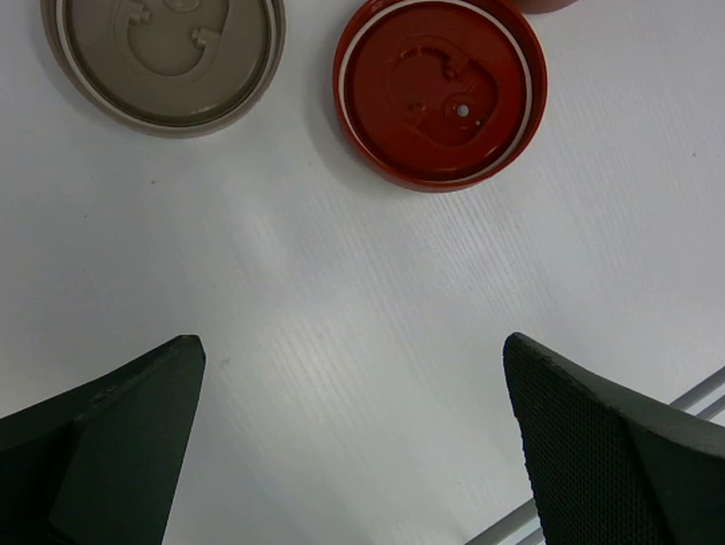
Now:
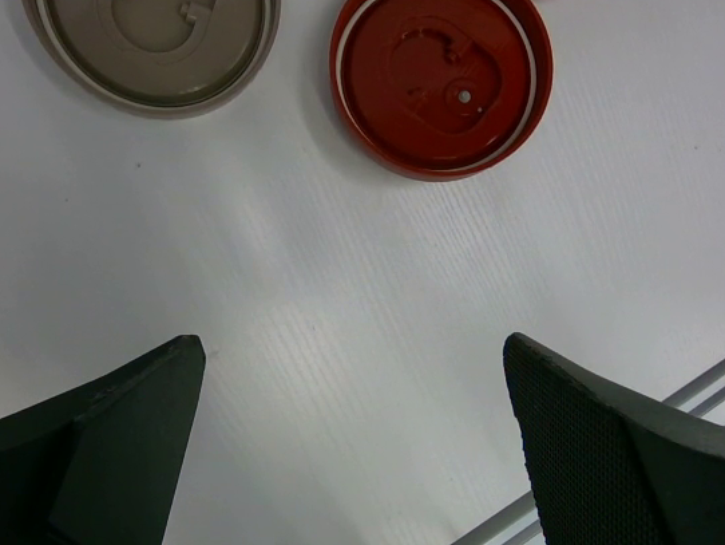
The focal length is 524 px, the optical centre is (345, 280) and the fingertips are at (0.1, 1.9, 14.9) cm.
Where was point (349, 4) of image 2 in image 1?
[350, 26]
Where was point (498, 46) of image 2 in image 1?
[494, 61]
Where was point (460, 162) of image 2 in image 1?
[461, 173]
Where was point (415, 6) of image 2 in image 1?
[413, 25]
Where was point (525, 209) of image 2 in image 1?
[525, 217]
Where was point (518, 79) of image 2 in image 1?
[514, 93]
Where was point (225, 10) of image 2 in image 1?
[233, 34]
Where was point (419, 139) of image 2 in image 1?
[420, 153]
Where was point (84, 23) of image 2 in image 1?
[101, 49]
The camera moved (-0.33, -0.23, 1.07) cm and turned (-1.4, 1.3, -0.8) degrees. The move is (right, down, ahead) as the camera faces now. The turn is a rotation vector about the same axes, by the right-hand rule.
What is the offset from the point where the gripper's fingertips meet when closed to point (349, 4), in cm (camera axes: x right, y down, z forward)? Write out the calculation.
Match in image 1: (350, 26)
Lens distortion: small
With the camera's turn undone = (350, 26) rotated by (1.4, -1.3, 0.8) degrees = (342, 10)
Disparity in x = 342 - 349 = -7 px, too small to triangulate
Depth by eye: about 26.4 cm
Right of the camera = (x - centre x) * depth / focal length = (349 - 345) * 26.4 / 524 = 0.2 cm
Down from the camera = (y - centre y) * depth / focal length = (4 - 280) * 26.4 / 524 = -13.9 cm
Offset = (right, down, depth) - fingertips = (0.2, -13.9, 26.4) - (0.1, 1.9, 14.9) = (0.1, -15.8, 11.5) cm
If I closed now, would that point be between the fingertips? no
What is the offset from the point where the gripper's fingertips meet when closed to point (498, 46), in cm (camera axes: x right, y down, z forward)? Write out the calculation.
Match in image 1: (494, 61)
Lens distortion: small
With the camera's turn undone = (494, 61) rotated by (1.4, -1.3, 0.8) degrees = (486, 49)
Disparity in x = 486 - 498 = -12 px
Pixels from centre = 486 - 345 = 141 px
Depth = (focal length * move right - pixels from centre * move ahead) / disparity = (524 * (-0.33) - 141 * 1.07) / (-12) = (-172.92 - 150.87) / (-12) = -323.79 / (-12) = 27.0 cm
Right of the camera: about 8.0 cm
Down from the camera: about -12.2 cm
Offset = (right, down, depth) - fingertips = (8.0, -12.2, 27.0) - (0.1, 1.9, 14.9) = (7.9, -14.1, 12.1) cm
If I closed now, would that point be between the fingertips? no
